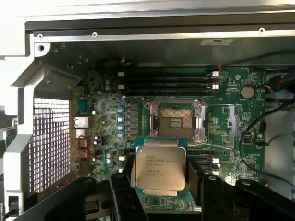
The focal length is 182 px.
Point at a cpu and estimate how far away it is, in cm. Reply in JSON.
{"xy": [159, 169], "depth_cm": 14.2}
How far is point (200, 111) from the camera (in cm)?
29.1
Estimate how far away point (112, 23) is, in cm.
15.3
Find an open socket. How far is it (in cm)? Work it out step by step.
Position in the image: (176, 121)
Endpoints: (190, 137), (193, 100)
Apparent size = √((193 - 190)² + (137 - 100)²) = 37 px
Actual size ≈ 6.1 cm
Depth = focal length · actual size / apparent size = 182 · 6.1 / 37 = 30.0 cm
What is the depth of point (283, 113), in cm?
30.0
